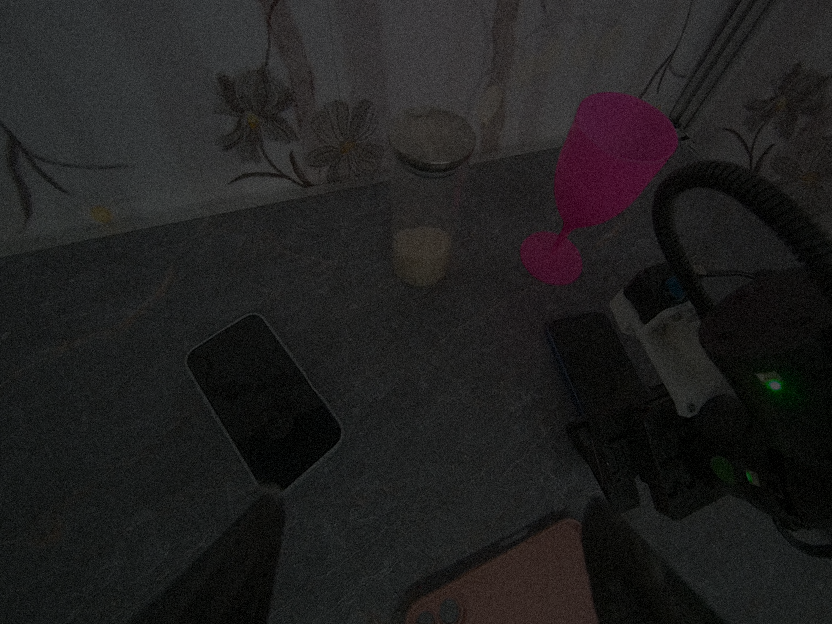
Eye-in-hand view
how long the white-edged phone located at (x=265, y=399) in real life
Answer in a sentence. It comes to about 5.9 inches.
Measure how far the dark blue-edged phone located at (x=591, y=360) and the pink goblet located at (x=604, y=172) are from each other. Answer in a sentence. It comes to 6.6 inches.
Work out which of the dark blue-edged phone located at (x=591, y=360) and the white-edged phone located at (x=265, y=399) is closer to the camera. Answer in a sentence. That's the white-edged phone.
